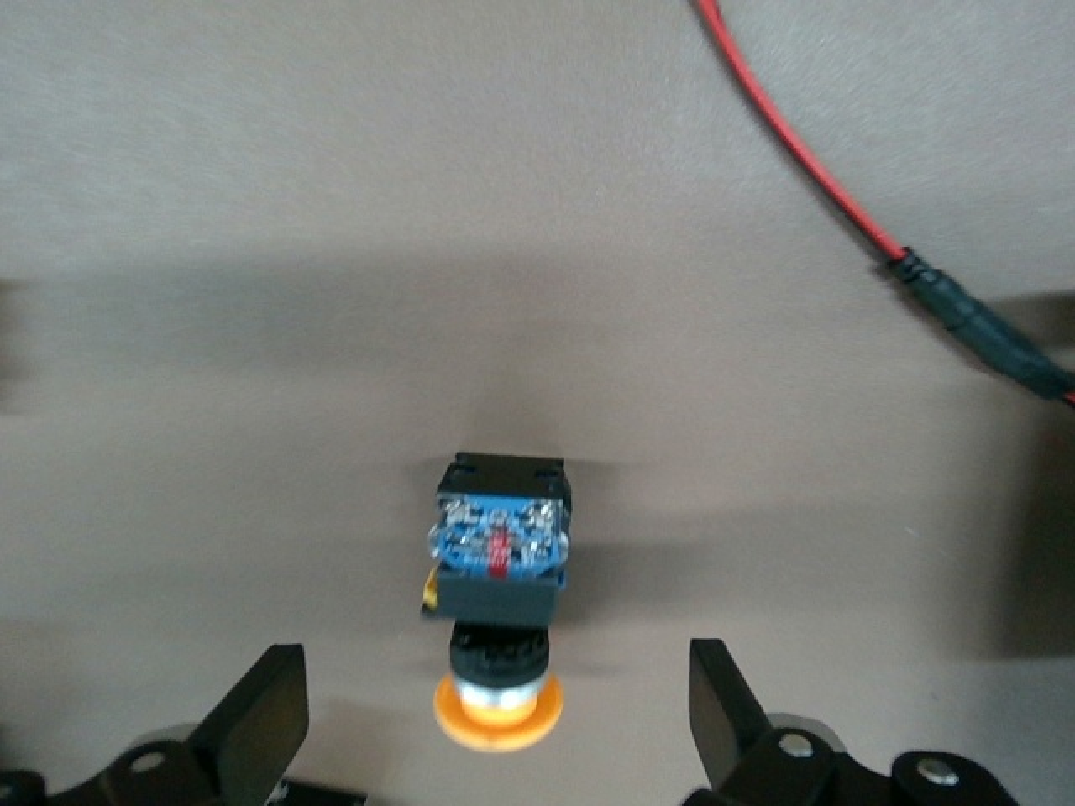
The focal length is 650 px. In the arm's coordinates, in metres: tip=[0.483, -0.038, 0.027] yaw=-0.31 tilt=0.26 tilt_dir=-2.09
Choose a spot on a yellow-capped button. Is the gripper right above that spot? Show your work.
Yellow-capped button: at (498, 566)
Spot straight below the gripper: (507, 624)
Error right in the image ≈ -0.002 m
Error up in the image ≈ 0.018 m
Image right, in the arm's axes = (cos(yaw), sin(yaw)) = (cos(-0.31), sin(-0.31)) = (0.952, -0.305)
Image up, in the arm's axes = (-sin(yaw), cos(yaw)) = (0.305, 0.952)
Move = error right * image right + error up * image up = -0.002 * (0.952, -0.305) + 0.018 * (0.305, 0.952) = (0.004, 0.018) m
Goal = tip + move = (0.483, -0.038) + (0.004, 0.018) = (0.487, -0.020) m
Distance to move = sqrt(0.004^2 + 0.018^2) = 0.018 m
Lined up (within 0.02 m)? 0.018 < 0.02, so yes
